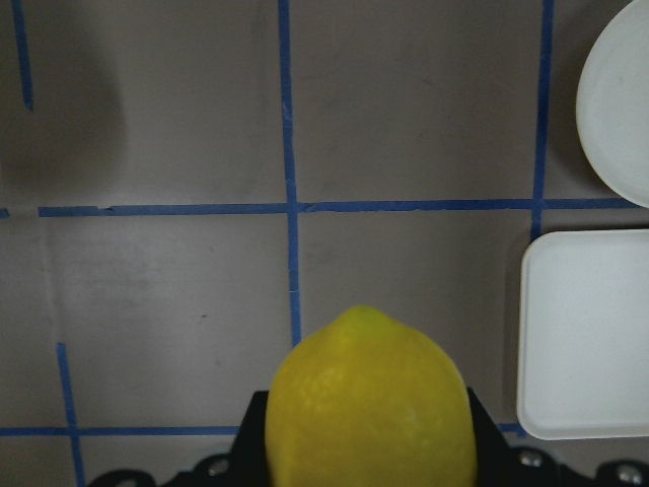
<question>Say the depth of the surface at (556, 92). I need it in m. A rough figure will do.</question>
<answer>about 0.43 m</answer>
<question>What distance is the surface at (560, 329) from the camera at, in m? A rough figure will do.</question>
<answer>about 0.48 m</answer>
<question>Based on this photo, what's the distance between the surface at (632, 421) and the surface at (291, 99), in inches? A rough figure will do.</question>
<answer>about 19 in</answer>
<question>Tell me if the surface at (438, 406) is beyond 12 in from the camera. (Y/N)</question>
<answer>N</answer>
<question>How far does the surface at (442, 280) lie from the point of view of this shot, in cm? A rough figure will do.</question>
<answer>about 47 cm</answer>
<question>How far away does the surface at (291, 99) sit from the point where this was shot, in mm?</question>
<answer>about 438 mm</answer>
